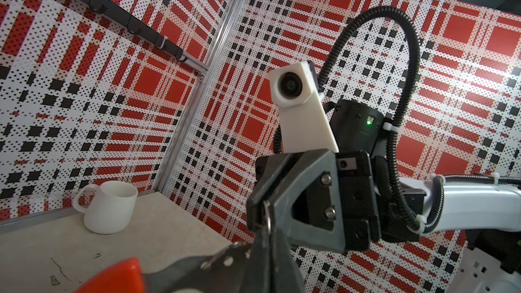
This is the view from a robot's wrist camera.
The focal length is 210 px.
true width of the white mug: 5.5 inches
